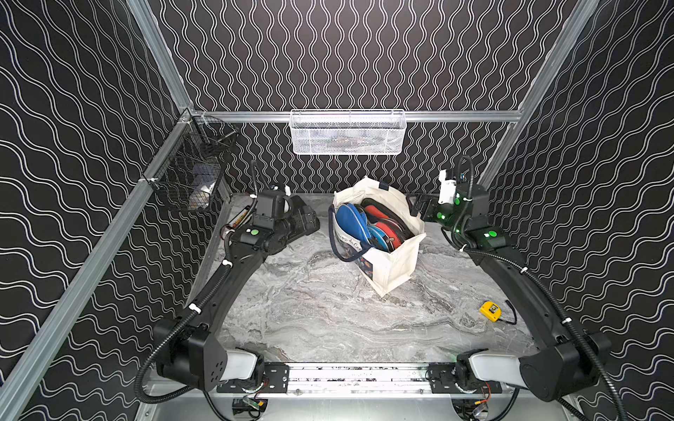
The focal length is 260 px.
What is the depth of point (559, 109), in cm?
80.1
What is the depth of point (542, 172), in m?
0.858
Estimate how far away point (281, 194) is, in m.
0.630
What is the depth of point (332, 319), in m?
0.873
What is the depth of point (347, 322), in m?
0.865
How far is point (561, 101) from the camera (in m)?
0.799
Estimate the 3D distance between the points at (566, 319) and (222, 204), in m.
1.266
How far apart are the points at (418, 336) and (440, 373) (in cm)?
11.6
